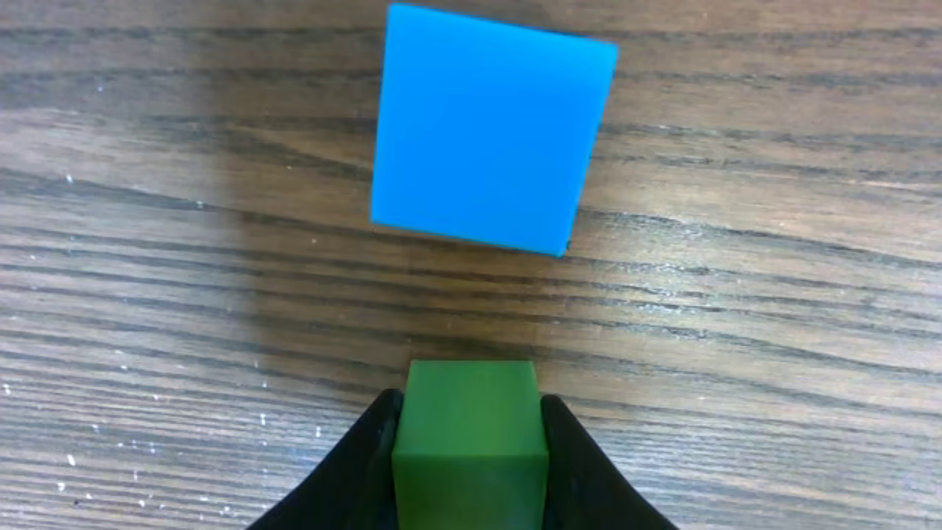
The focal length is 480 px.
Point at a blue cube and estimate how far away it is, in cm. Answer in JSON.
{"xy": [495, 87], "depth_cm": 5.5}
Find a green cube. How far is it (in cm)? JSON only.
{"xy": [468, 451], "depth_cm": 7.7}
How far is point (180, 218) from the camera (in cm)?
9.3
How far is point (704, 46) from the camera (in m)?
0.077
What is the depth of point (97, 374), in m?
0.109
